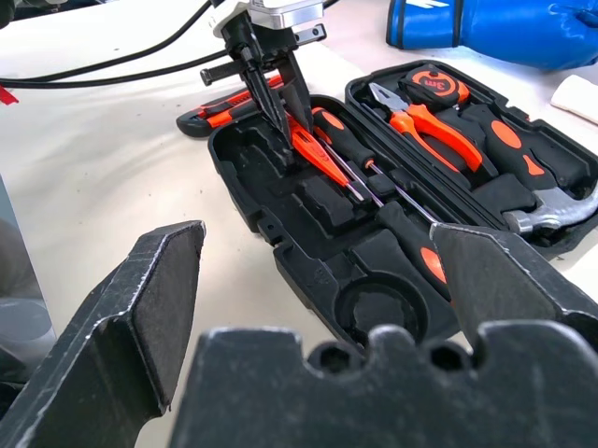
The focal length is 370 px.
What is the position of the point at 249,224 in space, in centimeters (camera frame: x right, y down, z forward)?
(-3.3, 0.2, 26.6)

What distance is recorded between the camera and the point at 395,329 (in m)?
0.054

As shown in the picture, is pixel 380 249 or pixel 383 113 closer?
pixel 380 249

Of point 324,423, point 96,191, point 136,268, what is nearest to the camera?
point 324,423

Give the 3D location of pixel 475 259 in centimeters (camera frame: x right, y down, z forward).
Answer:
(3.9, 0.8, 8.0)

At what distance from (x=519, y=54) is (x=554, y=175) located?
20.3 centimetres

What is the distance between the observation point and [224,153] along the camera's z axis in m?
0.318

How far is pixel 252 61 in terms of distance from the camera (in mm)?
283

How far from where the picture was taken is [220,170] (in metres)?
0.285

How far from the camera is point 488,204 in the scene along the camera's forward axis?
0.279 m

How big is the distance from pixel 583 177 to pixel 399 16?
0.941 ft

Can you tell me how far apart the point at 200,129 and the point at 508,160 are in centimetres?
27.3

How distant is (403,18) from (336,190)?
0.969 ft

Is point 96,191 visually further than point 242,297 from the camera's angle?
Yes

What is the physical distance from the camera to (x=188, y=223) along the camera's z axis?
95mm

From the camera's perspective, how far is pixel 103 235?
0.898 feet

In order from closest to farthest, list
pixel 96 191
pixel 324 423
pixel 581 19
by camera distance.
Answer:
pixel 324 423 → pixel 96 191 → pixel 581 19

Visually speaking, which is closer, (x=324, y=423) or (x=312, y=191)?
(x=324, y=423)

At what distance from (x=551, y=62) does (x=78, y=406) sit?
1.732 ft

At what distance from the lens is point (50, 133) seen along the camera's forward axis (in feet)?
1.157

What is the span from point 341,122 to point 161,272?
28.8cm

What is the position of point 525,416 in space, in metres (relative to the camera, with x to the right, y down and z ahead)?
(0.026, 0.022, 0.042)

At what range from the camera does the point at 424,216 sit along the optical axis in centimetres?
27.5
